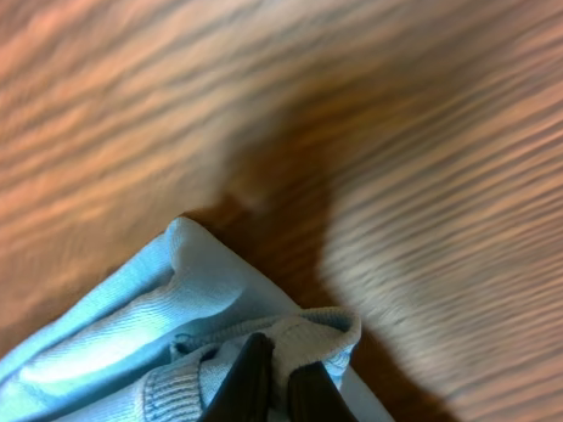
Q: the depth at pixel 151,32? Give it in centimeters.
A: 10.5 centimeters
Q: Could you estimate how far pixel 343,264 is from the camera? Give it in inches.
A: 4.9 inches
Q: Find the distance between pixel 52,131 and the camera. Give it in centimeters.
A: 11.8 centimeters
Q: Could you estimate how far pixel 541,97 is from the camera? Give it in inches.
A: 4.1 inches
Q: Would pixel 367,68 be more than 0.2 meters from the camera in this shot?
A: no
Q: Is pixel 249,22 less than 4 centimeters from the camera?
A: no
